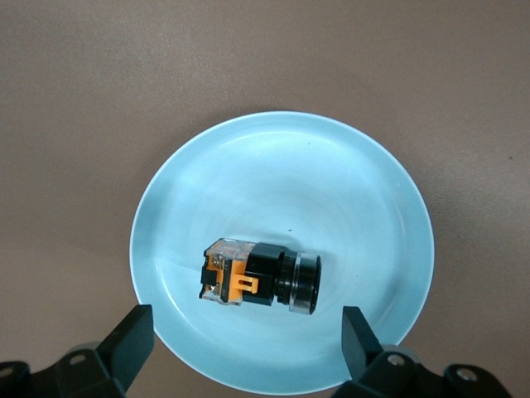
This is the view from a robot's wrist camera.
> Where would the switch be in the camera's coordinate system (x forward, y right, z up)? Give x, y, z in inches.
(7.1, -0.1, -1.7)
